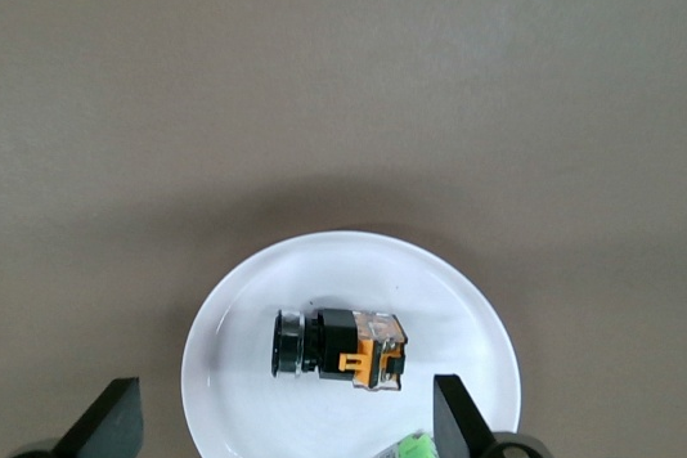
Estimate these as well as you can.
The small white plate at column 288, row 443 has a depth from the camera of 29.4 cm.
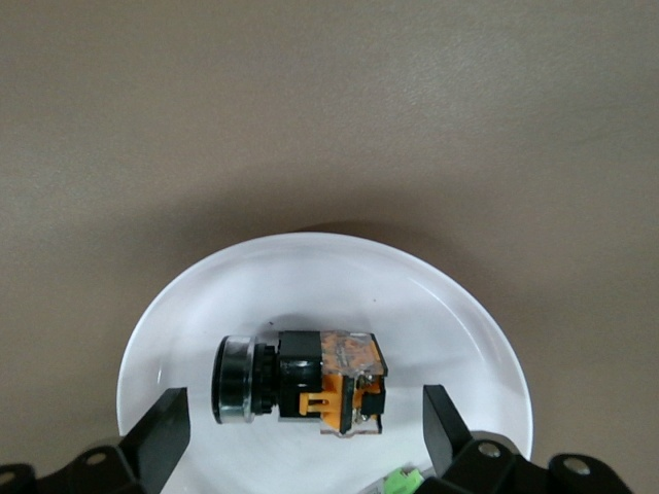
The small white plate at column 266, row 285 has a depth from the camera of 17.8 cm.
